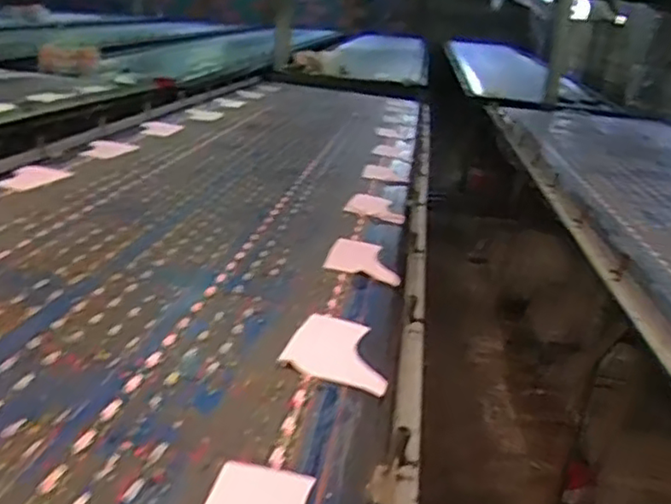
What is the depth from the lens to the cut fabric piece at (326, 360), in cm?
118.7
